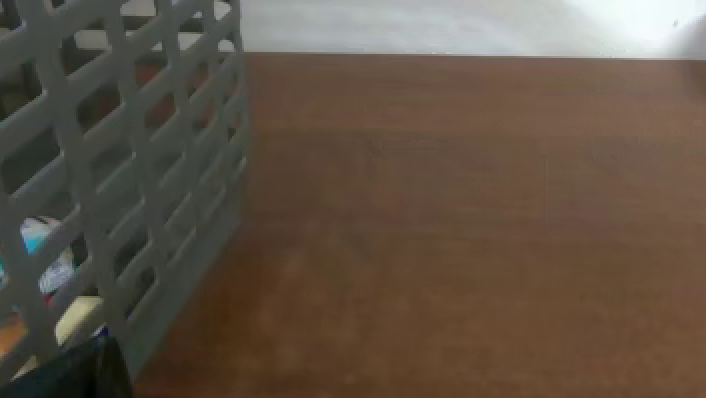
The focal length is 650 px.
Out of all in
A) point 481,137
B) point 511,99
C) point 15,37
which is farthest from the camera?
point 511,99

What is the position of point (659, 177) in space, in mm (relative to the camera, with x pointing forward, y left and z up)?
(421, -210, 14)

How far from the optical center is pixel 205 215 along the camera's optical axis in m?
0.359

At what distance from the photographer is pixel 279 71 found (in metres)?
0.624

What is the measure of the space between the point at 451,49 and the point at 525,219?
0.275 meters

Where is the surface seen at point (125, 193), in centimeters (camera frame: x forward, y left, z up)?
(28.6, 9.2, 0.3)

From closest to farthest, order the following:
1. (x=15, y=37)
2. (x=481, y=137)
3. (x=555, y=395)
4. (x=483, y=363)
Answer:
(x=15, y=37), (x=555, y=395), (x=483, y=363), (x=481, y=137)

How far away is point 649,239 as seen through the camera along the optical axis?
0.371 metres

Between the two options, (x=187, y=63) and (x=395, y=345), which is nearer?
(x=187, y=63)

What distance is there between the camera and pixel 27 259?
0.743 feet

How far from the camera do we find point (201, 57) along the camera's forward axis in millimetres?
316

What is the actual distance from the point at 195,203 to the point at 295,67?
309 mm

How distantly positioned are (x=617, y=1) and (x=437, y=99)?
196 millimetres

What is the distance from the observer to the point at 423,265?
14.81 inches

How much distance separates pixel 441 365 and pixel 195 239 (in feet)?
0.466

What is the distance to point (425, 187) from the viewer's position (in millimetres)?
441

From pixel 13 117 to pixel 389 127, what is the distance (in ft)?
1.097

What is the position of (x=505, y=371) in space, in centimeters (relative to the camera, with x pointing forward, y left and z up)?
(30.8, -7.2, -8.1)

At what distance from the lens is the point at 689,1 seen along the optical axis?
54.1 centimetres

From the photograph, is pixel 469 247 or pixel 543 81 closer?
pixel 469 247

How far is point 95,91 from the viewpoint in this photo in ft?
0.849

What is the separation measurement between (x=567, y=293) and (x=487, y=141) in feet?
0.556
